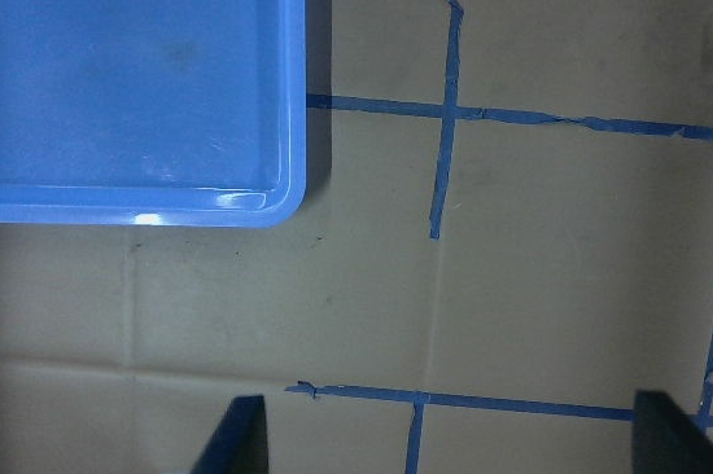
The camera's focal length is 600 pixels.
### Is the tray at (300,71) less than 530 mm away from the gripper tips or not?
(A) No
(B) Yes
B

